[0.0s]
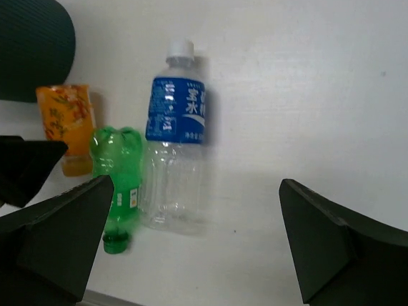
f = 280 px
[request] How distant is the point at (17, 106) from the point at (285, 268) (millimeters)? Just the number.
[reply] 474
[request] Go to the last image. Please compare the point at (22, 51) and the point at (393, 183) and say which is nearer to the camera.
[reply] point at (393, 183)
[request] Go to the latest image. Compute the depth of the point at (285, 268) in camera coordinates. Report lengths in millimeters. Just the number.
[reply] 308
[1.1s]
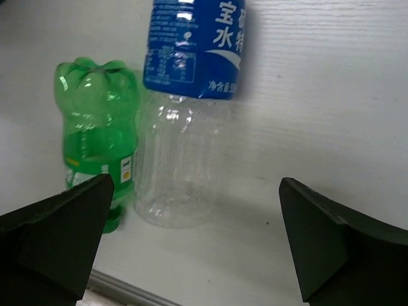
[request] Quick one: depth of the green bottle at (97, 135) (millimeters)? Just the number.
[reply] 216
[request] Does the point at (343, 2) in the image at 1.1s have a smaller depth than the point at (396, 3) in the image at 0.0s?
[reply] Yes
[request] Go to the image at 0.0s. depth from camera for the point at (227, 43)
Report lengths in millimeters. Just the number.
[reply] 334
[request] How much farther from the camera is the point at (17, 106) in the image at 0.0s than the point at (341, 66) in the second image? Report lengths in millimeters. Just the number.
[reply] 270
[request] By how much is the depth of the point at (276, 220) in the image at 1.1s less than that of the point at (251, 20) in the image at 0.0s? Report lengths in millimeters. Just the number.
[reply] 92
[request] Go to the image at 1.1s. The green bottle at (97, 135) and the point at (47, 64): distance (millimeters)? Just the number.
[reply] 135
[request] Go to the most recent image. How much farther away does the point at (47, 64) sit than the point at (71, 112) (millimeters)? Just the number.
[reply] 76
